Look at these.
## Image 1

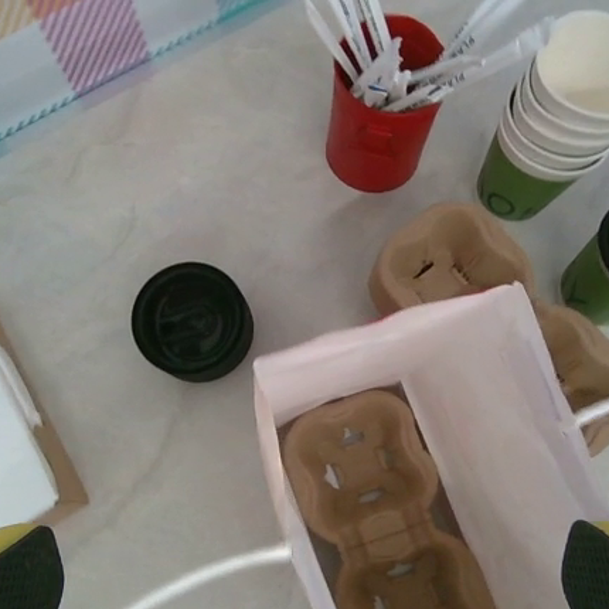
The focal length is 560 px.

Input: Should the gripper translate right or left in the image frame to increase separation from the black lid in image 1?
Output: right
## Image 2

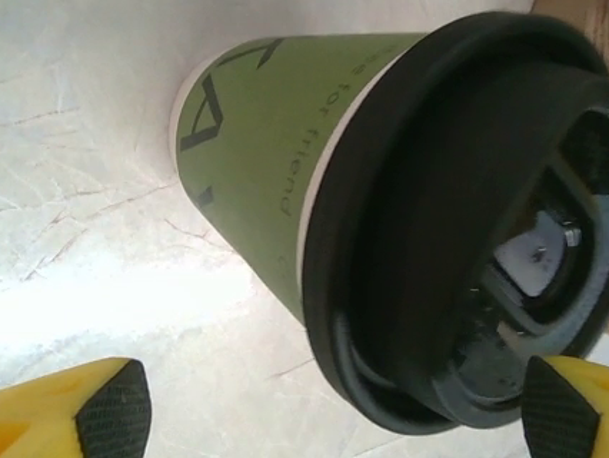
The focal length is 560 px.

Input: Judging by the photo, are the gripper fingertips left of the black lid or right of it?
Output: left
